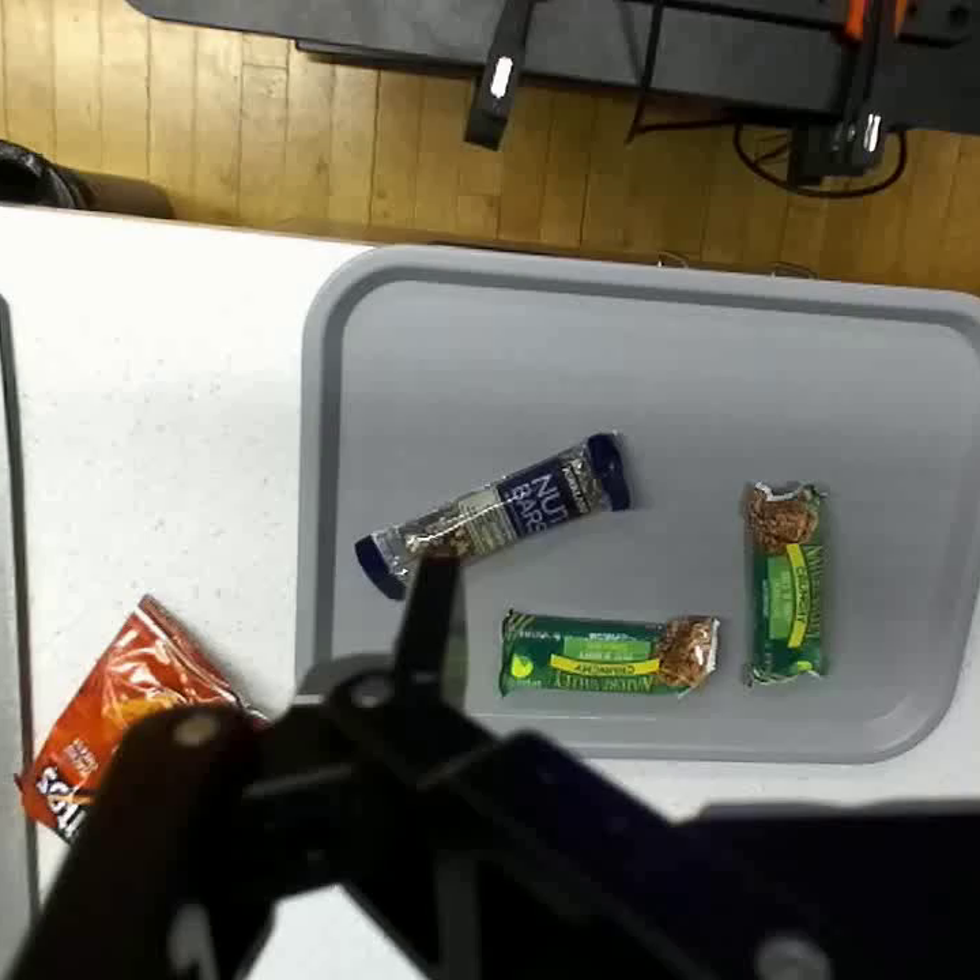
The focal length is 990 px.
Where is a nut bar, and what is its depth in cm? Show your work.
Position in the image: (538, 505)
Edges: (364, 574), (623, 466)
Size in pixels = √((623 - 364)² + (574 - 466)²) = 281 px
Actual size ≈ 16.3 cm
Distance = focal length × actual size / size in pixels = 990 × 16.3 / 281 = 57.4 cm
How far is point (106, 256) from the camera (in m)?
0.526
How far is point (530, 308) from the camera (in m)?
0.554
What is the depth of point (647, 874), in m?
0.078
